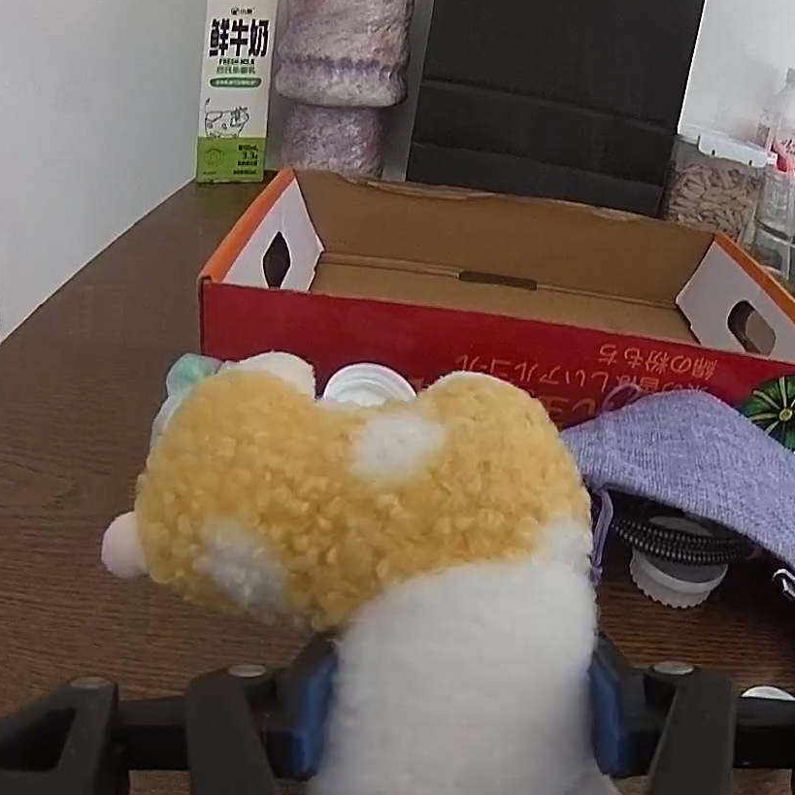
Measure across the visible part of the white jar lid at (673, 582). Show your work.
Real span ≈ 3.5 cm
Endpoints: (631, 575), (715, 589)
Span in pixels = √((715 - 631)² + (589 - 575)²) = 85 px
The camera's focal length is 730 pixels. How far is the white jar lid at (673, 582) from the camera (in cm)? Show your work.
Distance from the camera = focal length × real span / span in pixels = 730 × 3.5 / 85 = 30.1 cm
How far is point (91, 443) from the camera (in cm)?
31.2
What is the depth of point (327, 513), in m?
0.133
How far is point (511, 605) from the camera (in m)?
0.122
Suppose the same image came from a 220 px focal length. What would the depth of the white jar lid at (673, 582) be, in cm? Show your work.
Distance from the camera = focal length × real span / span in pixels = 220 × 3.5 / 85 = 9.1 cm
